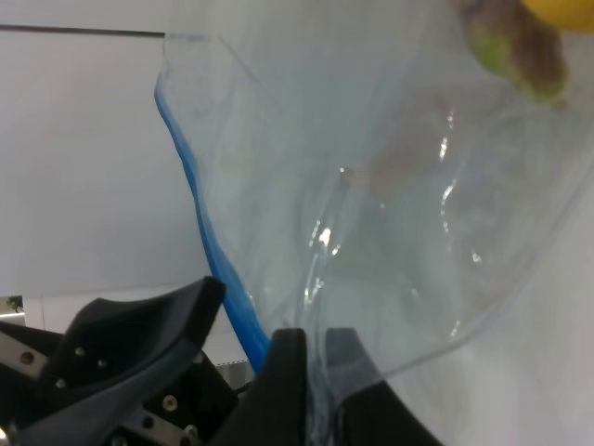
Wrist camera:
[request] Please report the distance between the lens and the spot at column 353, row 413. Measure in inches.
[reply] It's roughly 3.3 inches from the lens.
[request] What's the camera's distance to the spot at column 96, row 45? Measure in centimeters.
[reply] Around 64.9 centimeters.
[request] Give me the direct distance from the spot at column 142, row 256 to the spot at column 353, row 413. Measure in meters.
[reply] Somewhere around 0.797 meters.
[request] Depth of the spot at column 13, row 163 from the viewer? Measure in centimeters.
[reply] 70.9 centimeters or so.
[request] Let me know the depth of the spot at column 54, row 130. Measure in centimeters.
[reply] It's about 69.5 centimeters away.
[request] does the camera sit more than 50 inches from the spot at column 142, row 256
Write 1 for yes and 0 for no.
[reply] 0
